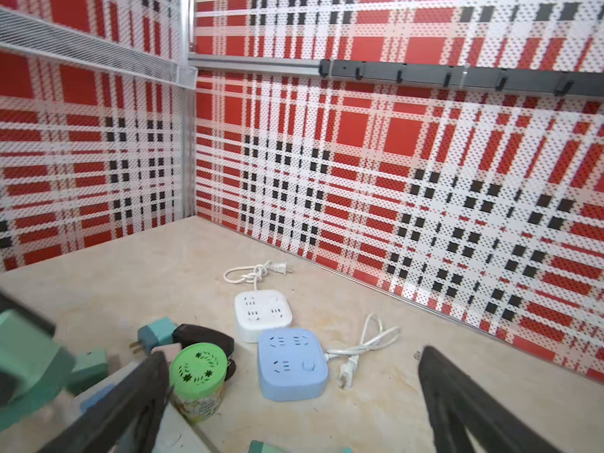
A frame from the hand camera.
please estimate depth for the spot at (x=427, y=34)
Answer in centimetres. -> about 50.2 centimetres
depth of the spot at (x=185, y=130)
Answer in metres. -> about 0.798 metres
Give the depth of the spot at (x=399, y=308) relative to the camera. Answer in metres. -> about 0.582 metres
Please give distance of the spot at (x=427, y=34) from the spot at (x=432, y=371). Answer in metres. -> about 0.607 metres
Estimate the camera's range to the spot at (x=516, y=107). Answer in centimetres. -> about 47.9 centimetres
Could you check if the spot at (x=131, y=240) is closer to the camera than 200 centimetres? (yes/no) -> yes
